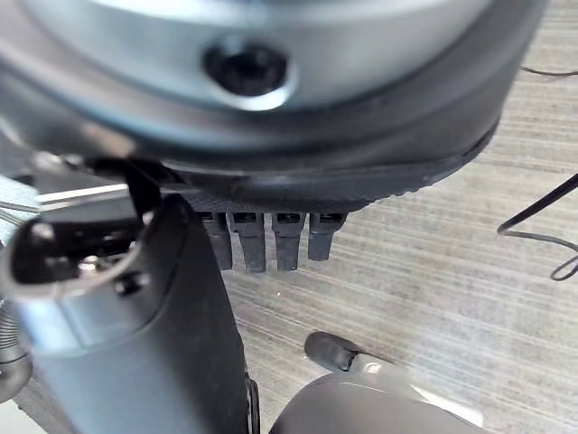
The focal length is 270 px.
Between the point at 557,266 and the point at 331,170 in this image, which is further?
the point at 557,266

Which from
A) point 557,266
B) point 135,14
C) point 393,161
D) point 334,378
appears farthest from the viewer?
point 557,266

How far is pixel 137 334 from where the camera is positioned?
2.03 inches

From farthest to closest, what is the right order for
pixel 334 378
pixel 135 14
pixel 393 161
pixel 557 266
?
pixel 557 266, pixel 334 378, pixel 393 161, pixel 135 14

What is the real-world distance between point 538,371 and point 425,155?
64.5 cm

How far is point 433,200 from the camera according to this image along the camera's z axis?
592mm

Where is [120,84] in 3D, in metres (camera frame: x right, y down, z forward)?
(-0.028, -0.023, 0.045)

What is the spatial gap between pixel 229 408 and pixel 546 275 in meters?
0.64

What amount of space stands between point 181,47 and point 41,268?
0.156ft

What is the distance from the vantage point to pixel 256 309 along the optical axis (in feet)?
2.34

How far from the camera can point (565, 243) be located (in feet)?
1.61

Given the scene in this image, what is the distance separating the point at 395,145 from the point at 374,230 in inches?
23.49

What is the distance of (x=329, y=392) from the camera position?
10.1cm

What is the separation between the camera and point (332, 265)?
25.68 inches

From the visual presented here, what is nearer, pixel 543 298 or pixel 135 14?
pixel 135 14

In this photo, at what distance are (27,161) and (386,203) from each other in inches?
25.24

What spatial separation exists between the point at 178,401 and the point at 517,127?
74.8 cm

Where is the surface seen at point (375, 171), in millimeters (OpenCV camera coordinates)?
(21, -13, 67)

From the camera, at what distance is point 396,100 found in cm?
5.1

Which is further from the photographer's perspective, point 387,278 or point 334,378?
point 387,278

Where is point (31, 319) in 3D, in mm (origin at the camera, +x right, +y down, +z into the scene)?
(-44, 16, 46)

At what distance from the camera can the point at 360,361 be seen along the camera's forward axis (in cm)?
56.5

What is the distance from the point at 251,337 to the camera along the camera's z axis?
70.5 centimetres
